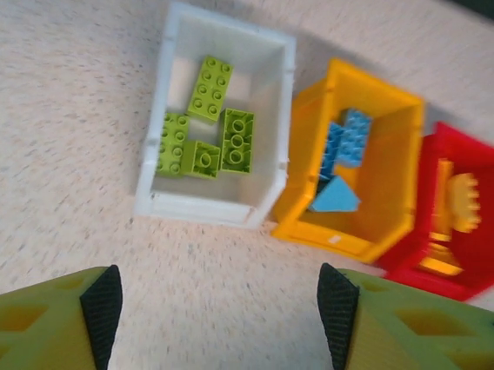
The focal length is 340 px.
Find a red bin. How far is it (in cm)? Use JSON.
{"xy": [458, 137], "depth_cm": 36.2}
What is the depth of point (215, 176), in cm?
33.0
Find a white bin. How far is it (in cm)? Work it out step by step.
Pixel: (225, 211)
Opposite edges: (205, 223), (237, 20)
Apparent size = sqrt((237 - 205)^2 + (223 - 20)^2) = 206 px
Real size ≈ 18.4 cm
Distance from the camera = focal length * real size / apparent size = 340 * 18.4 / 206 = 30.4 cm
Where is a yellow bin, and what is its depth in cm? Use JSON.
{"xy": [330, 235], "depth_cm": 33.6}
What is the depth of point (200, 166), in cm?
32.6
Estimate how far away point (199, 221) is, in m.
0.310
